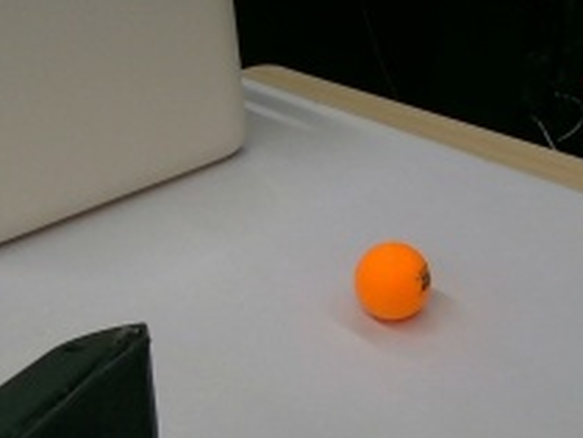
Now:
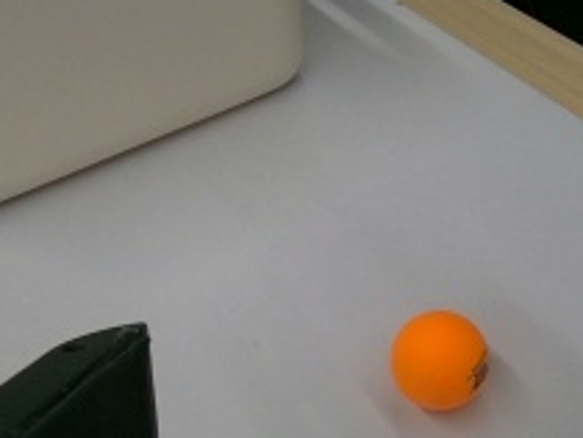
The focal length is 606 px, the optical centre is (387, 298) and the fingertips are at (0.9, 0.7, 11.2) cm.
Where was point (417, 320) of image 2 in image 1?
[372, 249]
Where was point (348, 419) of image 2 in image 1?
[323, 339]
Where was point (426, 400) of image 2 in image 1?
[384, 309]
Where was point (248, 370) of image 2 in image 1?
[234, 324]
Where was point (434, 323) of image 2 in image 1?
[385, 248]
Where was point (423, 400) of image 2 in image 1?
[381, 310]
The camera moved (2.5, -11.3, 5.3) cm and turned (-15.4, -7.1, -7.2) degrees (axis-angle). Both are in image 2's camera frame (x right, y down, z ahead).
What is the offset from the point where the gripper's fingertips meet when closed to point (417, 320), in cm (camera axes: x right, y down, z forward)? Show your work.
Same point in image 1: (372, 249)
Lens distortion: small
Without the rotation = (372, 249) rotated by (15.4, 7.1, 7.2) degrees = (466, 80)
Parallax in y = 80 − 320 = -240 px
Pixels from centre = 80 − 298 = -218 px
Depth = (focal length × move down − pixels from centre × move ahead) ÷ parallax = (606 × (-11.3) − (-218) × 5.3) ÷ (-240) = (-6847.8 − (-1155.4)) ÷ (-240) = -5692.4 ÷ (-240) = 23.7 cm
Right of the camera = (x − centre x) × depth ÷ focal length = (417 − 387) × 23.7 ÷ 606 = 1.2 cm
Down from the camera = (y − centre y) × depth ÷ focal length = (320 − 298) × 23.7 ÷ 606 = 0.9 cm
From the fingertips = (right, down, depth) − fingertips = (1.2, 0.9, 23.7) − (0.9, 0.7, 11.2) = (0.3, 0.2, 12.5) cm
Between the fingers? no
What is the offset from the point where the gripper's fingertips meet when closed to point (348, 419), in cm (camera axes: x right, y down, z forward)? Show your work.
Same point in image 1: (323, 339)
Lens distortion: small
Without the rotation = (323, 339) rotated by (15.4, 7.1, 7.2) degrees = (404, 171)
Parallax in y = 171 − 419 = -248 px
Pixels from centre = 171 − 298 = -127 px
Depth = (focal length × move down − pixels from centre × move ahead) ÷ parallax = (606 × (-11.3) − (-127) × 5.3) ÷ (-248) = (-6847.8 − (-673.1)) ÷ (-248) = -6174.7 ÷ (-248) = 24.9 cm
Right of the camera = (x − centre x) × depth ÷ focal length = (348 − 387) × 24.9 ÷ 606 = -1.6 cm
Down from the camera = (y − centre y) × depth ÷ focal length = (419 − 298) × 24.9 ÷ 606 = 5.0 cm
From the fingertips = (right, down, depth) − fingertips = (-1.6, 5.0, 24.9) − (0.9, 0.7, 11.2) = (-2.5, 4.3, 13.7) cm
Between the fingers? no
